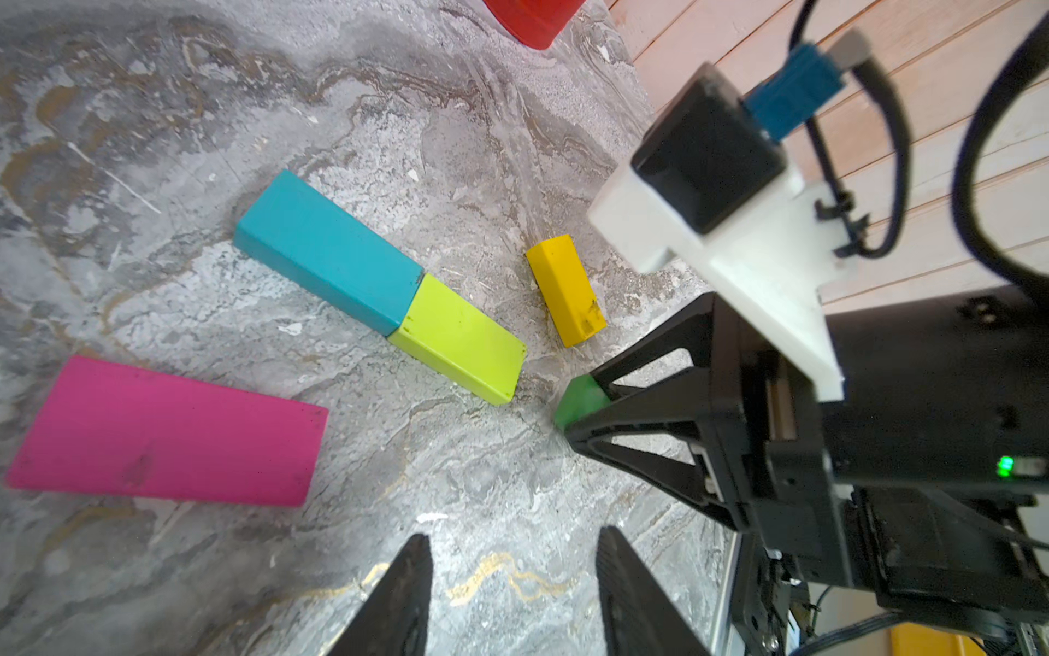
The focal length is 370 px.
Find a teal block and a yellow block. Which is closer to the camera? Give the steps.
Teal block: at (296, 230), depth: about 12.7 cm
Yellow block: at (555, 263), depth: about 21.2 cm
Comparison: 12.7 < 21.2
Answer: teal block
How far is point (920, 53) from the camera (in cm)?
36.3
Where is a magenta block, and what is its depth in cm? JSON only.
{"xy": [133, 431], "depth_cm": 9.2}
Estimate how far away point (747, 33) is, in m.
0.419
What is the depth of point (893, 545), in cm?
25.5
